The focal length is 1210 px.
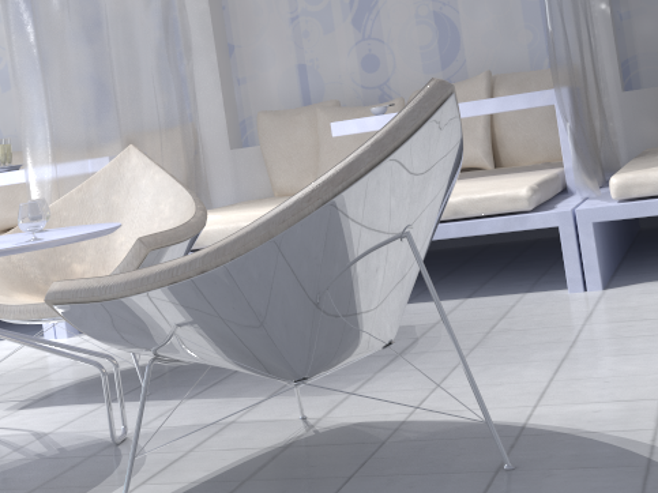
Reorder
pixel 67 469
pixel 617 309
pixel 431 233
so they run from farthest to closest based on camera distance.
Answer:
pixel 617 309, pixel 67 469, pixel 431 233

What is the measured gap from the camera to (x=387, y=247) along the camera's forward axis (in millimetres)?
2374

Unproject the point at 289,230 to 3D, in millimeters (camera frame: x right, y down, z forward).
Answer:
(-71, -29, 2171)

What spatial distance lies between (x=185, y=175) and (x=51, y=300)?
4.16 meters

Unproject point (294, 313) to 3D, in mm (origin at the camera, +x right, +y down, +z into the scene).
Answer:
(-65, 125, 2285)

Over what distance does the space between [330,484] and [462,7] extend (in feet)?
15.2

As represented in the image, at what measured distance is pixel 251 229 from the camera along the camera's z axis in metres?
2.17

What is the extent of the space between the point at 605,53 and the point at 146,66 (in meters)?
2.37

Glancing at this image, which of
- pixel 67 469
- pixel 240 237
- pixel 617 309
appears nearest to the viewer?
pixel 240 237

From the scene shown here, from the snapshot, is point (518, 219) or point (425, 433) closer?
point (425, 433)

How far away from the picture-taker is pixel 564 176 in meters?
5.33

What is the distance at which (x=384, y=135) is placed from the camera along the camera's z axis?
2.24 meters

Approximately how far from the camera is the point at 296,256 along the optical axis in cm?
221

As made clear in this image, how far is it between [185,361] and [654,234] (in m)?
3.80

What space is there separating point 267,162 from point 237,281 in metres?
4.61

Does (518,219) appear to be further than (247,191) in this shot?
No

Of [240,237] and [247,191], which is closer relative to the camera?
[240,237]

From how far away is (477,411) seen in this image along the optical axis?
2851mm

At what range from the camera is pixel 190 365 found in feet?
13.2

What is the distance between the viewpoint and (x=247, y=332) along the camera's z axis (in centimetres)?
228

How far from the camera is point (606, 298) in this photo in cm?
420

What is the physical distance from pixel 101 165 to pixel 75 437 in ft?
8.92

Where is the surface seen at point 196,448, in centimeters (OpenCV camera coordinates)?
(-31, 47, 286)
